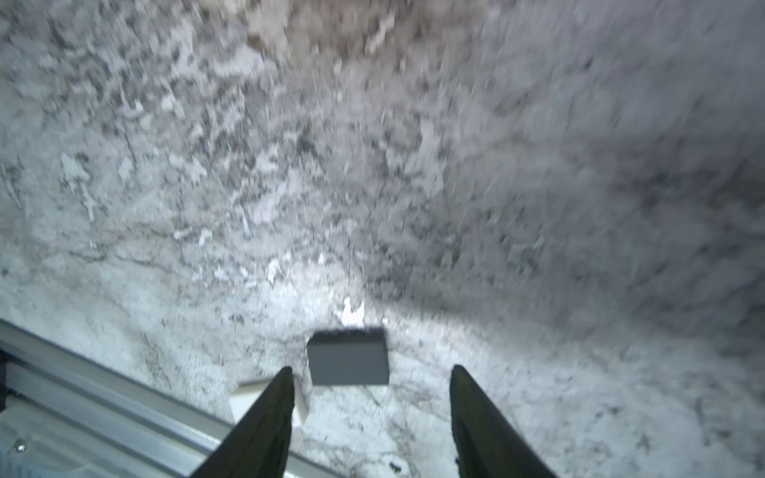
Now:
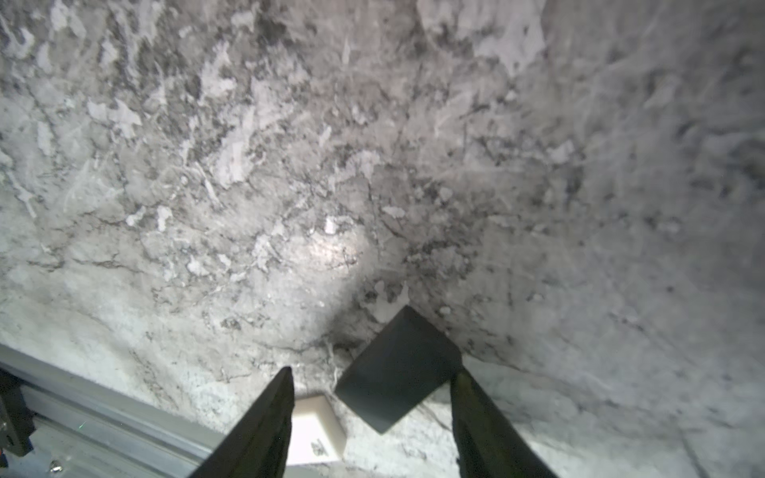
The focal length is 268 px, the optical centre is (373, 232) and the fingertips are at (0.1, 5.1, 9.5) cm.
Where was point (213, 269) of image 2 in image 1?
[233, 277]
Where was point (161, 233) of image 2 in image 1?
[200, 247]
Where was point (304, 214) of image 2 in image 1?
[306, 249]
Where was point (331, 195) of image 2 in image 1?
[325, 240]
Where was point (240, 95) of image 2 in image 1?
[279, 174]
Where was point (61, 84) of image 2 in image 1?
[153, 139]
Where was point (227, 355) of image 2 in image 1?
[227, 343]
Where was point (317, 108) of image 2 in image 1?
[325, 191]
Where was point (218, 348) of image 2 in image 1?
[221, 337]
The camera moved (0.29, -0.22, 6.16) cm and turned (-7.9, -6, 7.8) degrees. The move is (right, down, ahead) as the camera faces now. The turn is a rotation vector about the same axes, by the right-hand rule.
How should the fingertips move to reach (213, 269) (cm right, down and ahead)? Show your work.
Same point in image 1: (233, 277)
Lens distortion: small
Without the rotation = (233, 277) rotated by (7.9, 6, -7.8) degrees = (273, 254)
Shift in x = 273 − 213 = 60 px
Pixels from centre = 273 − 373 = -100 px
Depth = (focal length × move right − pixels from centre × move ahead) ÷ shift = (268 × 0.29 − (-100) × 6.16) ÷ 60 = (77.72 − (-616)) ÷ 60 = 693.72 ÷ 60 = 11.6 cm
Right of the camera = (x − centre x) × depth ÷ focal length = (213 − 373) × 11.6 ÷ 268 = -6.9 cm
Down from the camera = (y − centre y) × depth ÷ focal length = (269 − 232) × 11.6 ÷ 268 = 1.6 cm
From the fingertips = (right, down, depth) − fingertips = (-6.9, 1.6, 11.6) − (0.1, 5.1, 9.5) = (-7.0, -3.5, 2.1) cm
Would closing now pinch that exact spot? no
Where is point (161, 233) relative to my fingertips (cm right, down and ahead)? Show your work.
Same point in image 1: (200, 247)
Lens distortion: small
Without the rotation = (200, 247) rotated by (7.9, 6, -7.8) degrees = (239, 230)
Shift in x = 239 − 161 = 78 px
Pixels from centre = 239 − 373 = -134 px
Depth = (focal length × move right − pixels from centre × move ahead) ÷ shift = (268 × 0.29 − (-134) × 6.16) ÷ 78 = (77.72 − (-825.44)) ÷ 78 = 903.16 ÷ 78 = 11.6 cm
Right of the camera = (x − centre x) × depth ÷ focal length = (161 − 373) × 11.6 ÷ 268 = -9.2 cm
Down from the camera = (y − centre y) × depth ÷ focal length = (233 − 232) × 11.6 ÷ 268 = 0.0 cm
From the fingertips = (right, down, depth) − fingertips = (-9.2, 0.0, 11.6) − (0.1, 5.1, 9.5) = (-9.3, -5.1, 2.1) cm
Would closing now pinch that exact spot? no
